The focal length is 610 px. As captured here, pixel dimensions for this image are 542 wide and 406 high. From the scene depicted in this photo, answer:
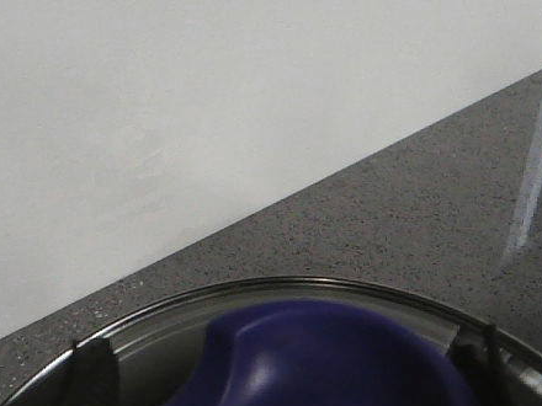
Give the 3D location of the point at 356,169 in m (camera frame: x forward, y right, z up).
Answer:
(0.516, 0.073, 0.029)

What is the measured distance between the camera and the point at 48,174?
0.352 m

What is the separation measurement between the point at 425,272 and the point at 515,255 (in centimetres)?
6.8

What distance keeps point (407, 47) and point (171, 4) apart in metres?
0.230

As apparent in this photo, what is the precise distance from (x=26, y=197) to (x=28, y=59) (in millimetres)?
78

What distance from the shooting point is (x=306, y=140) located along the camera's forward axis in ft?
1.559

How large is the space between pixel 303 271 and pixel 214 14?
0.177 meters

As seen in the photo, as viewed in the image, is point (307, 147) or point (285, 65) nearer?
point (285, 65)

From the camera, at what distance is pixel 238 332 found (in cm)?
10.2

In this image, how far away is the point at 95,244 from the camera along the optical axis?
1.284 feet

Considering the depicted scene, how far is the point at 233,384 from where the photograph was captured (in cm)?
9.6

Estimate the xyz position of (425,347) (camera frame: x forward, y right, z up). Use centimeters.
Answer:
(9.8, 2.5, -2.3)

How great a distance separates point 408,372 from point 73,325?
1.058ft

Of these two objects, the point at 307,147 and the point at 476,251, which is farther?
the point at 307,147

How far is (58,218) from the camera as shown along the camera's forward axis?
368 millimetres

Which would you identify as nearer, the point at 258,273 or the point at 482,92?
the point at 258,273

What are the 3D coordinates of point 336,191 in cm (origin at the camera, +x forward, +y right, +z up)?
(49.0, 5.4, 0.9)

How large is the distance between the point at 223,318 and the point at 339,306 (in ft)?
0.067

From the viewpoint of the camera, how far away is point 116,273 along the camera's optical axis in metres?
0.412

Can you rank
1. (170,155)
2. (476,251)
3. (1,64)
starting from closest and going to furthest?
(1,64) < (170,155) < (476,251)

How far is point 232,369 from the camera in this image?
9.8 centimetres

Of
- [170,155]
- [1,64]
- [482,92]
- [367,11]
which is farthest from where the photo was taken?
[482,92]

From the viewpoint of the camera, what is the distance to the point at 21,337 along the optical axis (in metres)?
0.372
